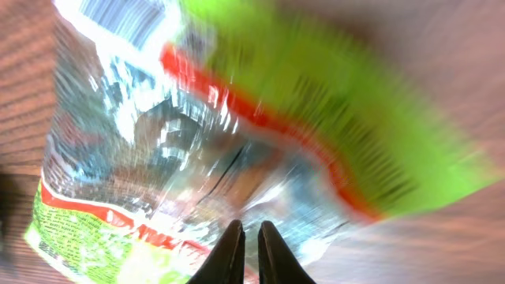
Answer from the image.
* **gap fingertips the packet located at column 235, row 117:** 4.5 cm
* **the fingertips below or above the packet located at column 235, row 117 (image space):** below
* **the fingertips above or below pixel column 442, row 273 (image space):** above
